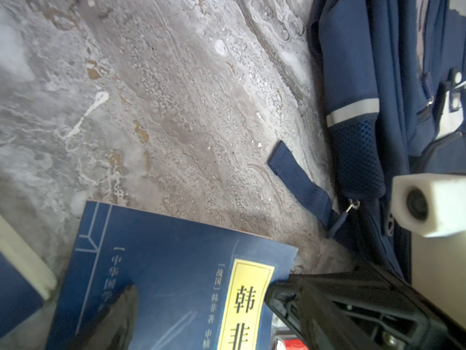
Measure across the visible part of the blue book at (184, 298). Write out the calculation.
Physical span ≈ 12.7 cm
Opposite edges: (66, 274), (271, 317)
Apparent span = √((271 − 66)² + (317 − 274)²) = 209 px
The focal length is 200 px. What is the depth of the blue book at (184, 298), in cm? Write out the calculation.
Distance from the camera = focal length × physical span / apparent span = 200 × 12.7 / 209 = 12.2 cm
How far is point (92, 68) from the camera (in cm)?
9.8
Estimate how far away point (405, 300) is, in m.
0.118
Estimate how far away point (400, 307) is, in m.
0.111
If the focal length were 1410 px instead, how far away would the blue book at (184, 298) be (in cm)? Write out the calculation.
Distance from the camera = focal length × physical span / apparent span = 1410 × 12.7 / 209 = 85.7 cm
